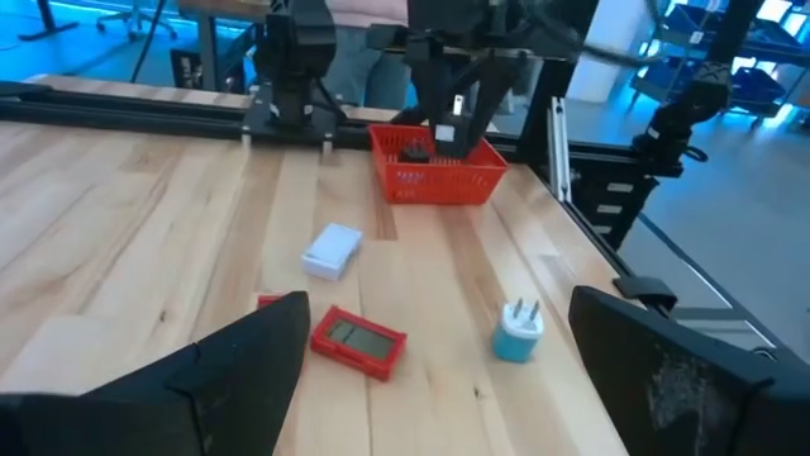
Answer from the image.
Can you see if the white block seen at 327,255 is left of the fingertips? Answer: Yes.
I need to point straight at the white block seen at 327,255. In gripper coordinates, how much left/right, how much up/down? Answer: 82 mm to the left, 87 mm down.
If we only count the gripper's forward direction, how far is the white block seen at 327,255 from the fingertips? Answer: 236 mm.
